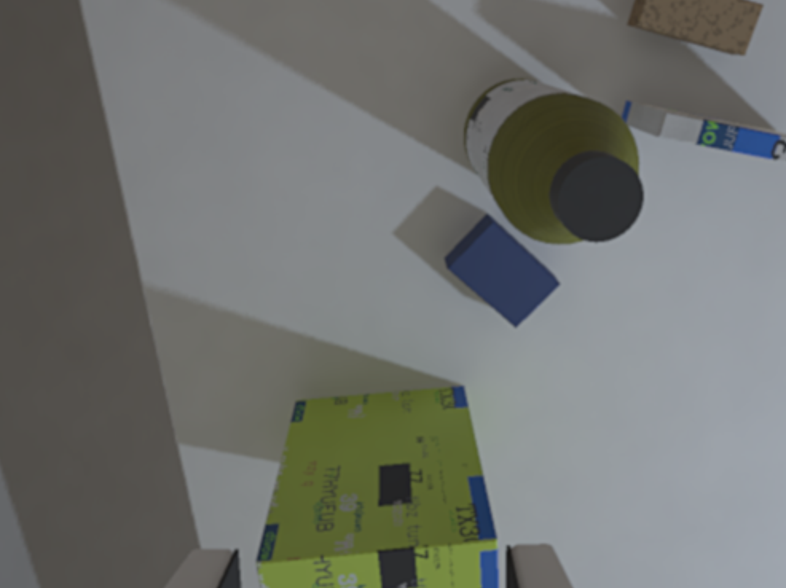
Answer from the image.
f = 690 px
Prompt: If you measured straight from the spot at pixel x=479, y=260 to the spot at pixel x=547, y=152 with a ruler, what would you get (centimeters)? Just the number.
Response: 14.0

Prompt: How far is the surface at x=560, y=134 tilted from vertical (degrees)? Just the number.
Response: 28

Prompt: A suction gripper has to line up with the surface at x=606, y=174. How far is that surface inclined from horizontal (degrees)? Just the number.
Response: 0

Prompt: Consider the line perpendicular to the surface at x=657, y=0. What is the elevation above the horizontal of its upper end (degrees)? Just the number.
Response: 90

